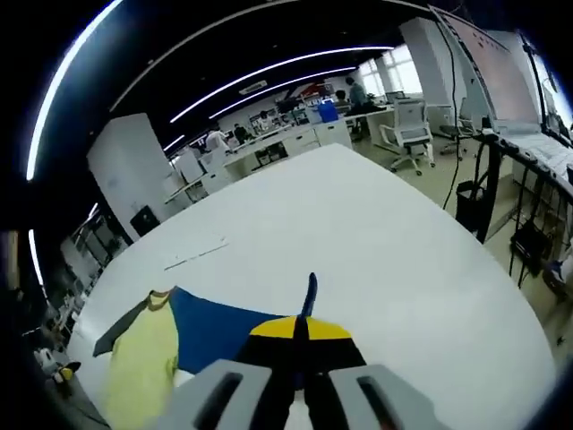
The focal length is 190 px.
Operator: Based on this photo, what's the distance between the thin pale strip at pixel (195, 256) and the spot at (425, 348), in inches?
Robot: About 20.2in.
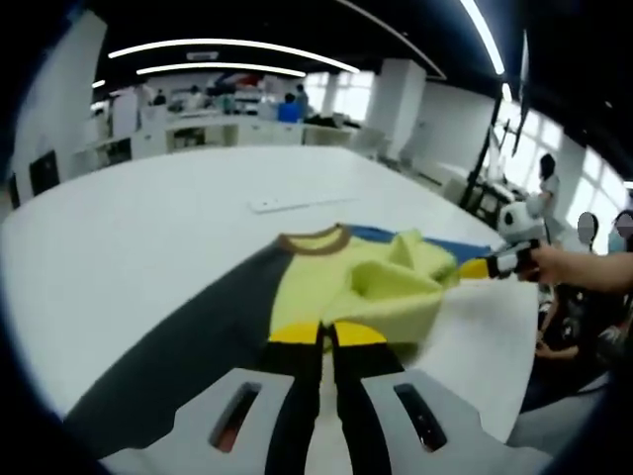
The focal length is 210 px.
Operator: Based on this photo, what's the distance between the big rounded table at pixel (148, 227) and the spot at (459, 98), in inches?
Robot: About 204.9in.
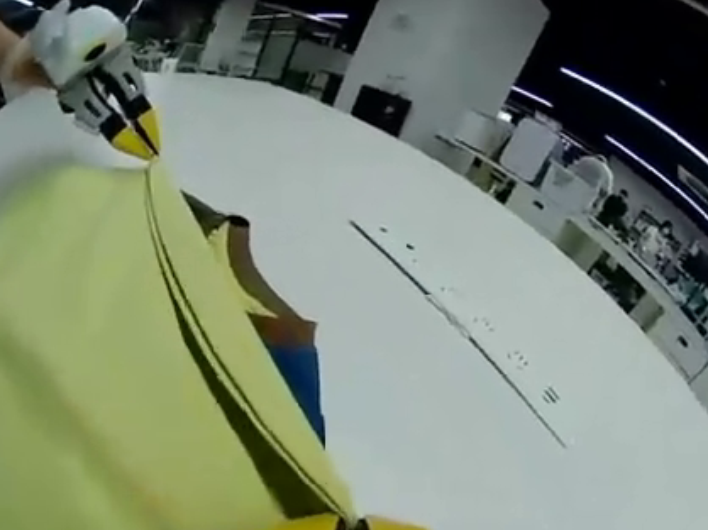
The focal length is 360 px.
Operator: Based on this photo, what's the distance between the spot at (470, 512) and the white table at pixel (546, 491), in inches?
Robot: About 2.6in.
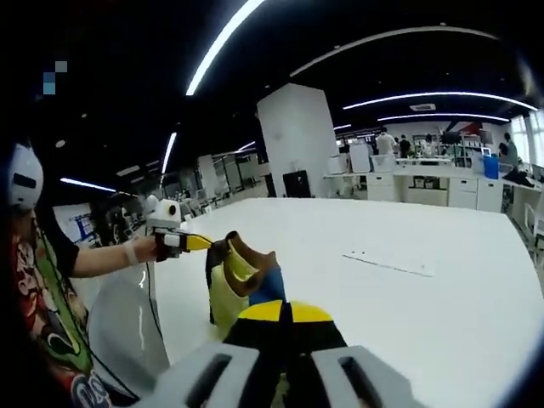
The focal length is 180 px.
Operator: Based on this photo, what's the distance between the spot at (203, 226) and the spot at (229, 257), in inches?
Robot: About 46.8in.
